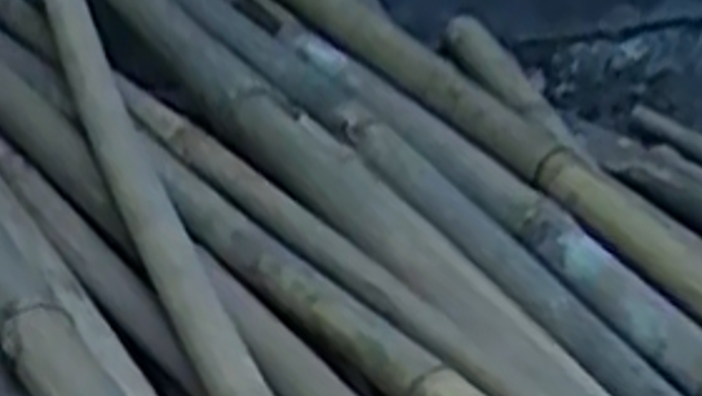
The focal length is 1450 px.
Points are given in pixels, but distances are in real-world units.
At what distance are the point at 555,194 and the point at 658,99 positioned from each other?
0.351 metres

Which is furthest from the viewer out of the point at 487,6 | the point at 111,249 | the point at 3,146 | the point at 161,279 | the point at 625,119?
the point at 625,119

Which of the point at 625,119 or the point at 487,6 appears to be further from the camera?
the point at 625,119

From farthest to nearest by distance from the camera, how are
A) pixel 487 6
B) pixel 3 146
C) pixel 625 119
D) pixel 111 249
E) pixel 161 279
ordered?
pixel 625 119 > pixel 487 6 > pixel 3 146 > pixel 111 249 > pixel 161 279

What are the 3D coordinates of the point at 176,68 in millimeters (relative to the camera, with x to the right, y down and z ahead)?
(-106, -78, 888)

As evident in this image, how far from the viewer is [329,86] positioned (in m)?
0.904

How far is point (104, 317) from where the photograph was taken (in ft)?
2.425

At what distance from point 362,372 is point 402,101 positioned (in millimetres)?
239

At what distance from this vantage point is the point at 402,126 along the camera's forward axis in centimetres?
86.9

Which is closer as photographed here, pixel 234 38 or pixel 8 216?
pixel 8 216

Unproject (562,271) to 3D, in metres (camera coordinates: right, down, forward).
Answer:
(0.114, 0.040, 0.780)

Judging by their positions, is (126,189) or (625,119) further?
(625,119)

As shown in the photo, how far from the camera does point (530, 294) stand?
77.2cm

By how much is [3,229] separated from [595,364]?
322 mm

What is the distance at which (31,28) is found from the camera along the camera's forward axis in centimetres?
101.2

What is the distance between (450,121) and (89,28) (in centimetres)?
23.3

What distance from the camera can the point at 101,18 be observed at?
3.049 feet

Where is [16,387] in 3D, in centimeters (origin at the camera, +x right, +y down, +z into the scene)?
(-15.7, 8.9, 68.4)

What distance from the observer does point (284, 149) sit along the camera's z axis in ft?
2.734

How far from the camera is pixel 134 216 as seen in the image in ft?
2.522

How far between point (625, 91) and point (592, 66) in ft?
0.123

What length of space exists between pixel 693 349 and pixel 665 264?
0.234 feet

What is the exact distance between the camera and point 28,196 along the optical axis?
0.843m
